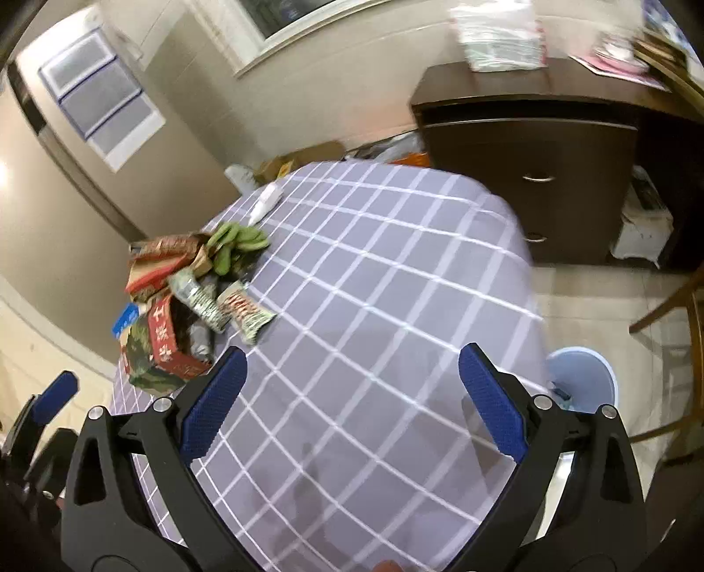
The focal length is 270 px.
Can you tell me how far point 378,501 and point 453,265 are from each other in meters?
0.157

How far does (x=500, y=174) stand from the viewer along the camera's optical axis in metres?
0.589

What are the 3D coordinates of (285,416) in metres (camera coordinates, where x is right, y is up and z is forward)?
(-0.047, -0.099, 0.163)

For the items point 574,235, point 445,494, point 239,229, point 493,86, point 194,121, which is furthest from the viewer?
point 194,121

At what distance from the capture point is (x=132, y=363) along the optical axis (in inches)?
7.64

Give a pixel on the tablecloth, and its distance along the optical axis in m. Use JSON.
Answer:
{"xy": [396, 286], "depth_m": 0.190}

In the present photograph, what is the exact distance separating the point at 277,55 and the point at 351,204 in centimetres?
108.1

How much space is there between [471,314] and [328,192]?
216mm

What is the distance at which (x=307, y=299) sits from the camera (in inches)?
8.66

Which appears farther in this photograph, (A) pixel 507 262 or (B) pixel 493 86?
(B) pixel 493 86

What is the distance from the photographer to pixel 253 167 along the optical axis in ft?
5.048

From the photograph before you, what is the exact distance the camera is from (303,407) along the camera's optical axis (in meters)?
0.163

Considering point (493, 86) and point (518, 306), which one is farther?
point (493, 86)

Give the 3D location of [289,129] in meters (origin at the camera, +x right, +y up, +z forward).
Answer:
(-0.322, 0.716, 1.211)

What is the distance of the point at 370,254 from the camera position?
0.218m

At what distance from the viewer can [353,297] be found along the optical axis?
0.658 feet

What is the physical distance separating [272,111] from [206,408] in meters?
1.399

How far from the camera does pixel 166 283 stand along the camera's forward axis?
23.6cm
